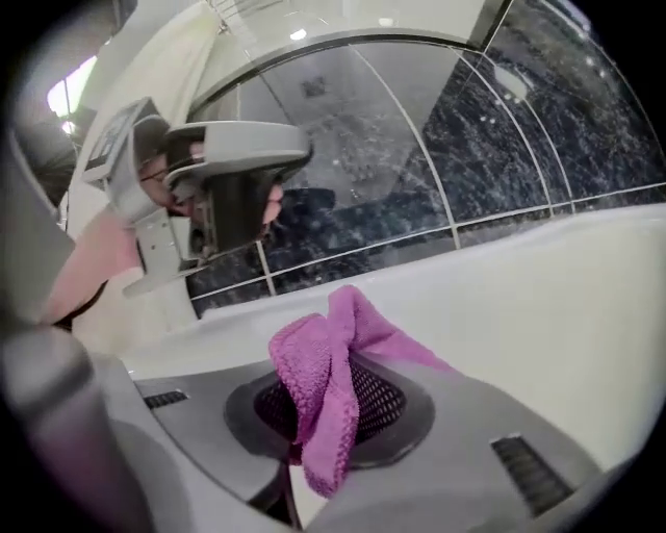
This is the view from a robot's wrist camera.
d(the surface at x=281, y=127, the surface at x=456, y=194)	0.180 metres.
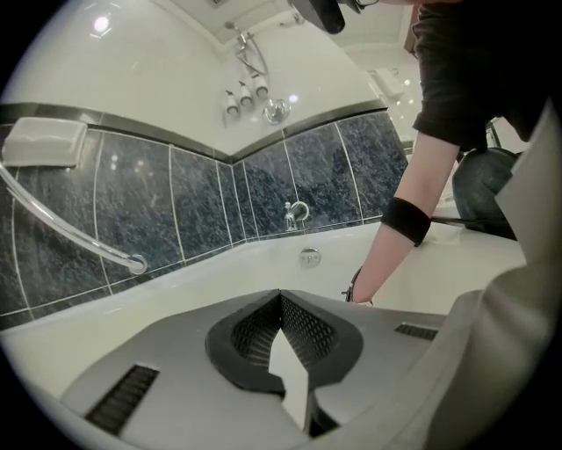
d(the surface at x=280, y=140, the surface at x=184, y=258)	0.595 metres.
